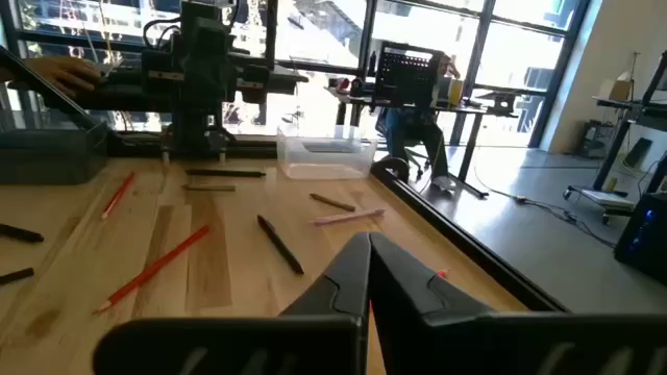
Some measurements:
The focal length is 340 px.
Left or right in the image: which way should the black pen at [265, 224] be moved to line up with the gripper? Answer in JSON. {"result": "right"}
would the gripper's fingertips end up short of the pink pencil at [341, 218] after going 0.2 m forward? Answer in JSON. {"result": true}
